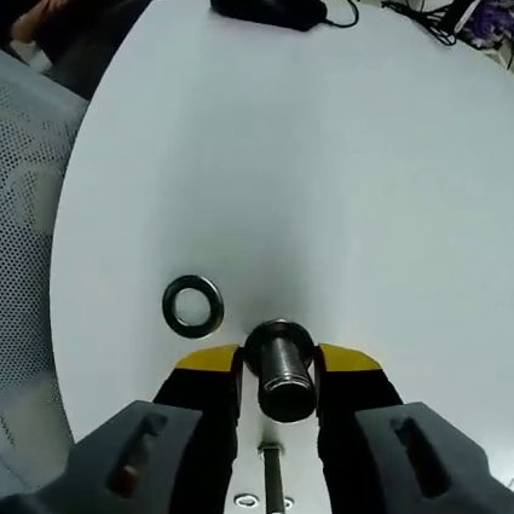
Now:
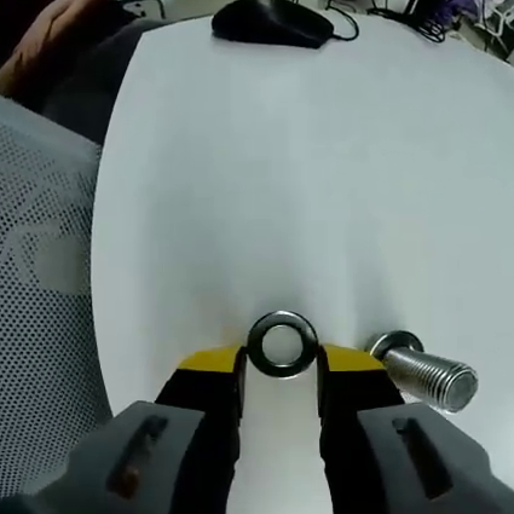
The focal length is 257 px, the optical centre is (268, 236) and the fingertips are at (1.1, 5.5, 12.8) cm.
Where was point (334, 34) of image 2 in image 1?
[326, 19]
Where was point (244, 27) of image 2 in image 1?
[241, 4]
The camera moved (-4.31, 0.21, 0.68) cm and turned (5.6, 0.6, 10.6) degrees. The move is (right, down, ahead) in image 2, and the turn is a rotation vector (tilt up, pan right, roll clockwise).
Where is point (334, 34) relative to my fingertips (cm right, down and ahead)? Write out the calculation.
Same point in image 1: (326, 19)
Lens distortion: too large to triangulate
Depth ≈ 18.3 cm
Right of the camera ≈ 6.3 cm
Down from the camera ≈ -19.4 cm
From the fingertips = (right, down, depth) - fingertips = (6.3, -19.4, 18.3) - (1.1, 5.5, 12.8) = (5.2, -24.9, 5.5) cm
Between the fingers? no
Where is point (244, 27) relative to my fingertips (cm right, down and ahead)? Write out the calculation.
Same point in image 1: (241, 4)
Lens distortion: too large to triangulate
Depth ≈ 17.1 cm
Right of the camera ≈ -2.2 cm
Down from the camera ≈ -18.6 cm
From the fingertips = (right, down, depth) - fingertips = (-2.2, -18.6, 17.1) - (1.1, 5.5, 12.8) = (-3.3, -24.1, 4.3) cm
Between the fingers? no
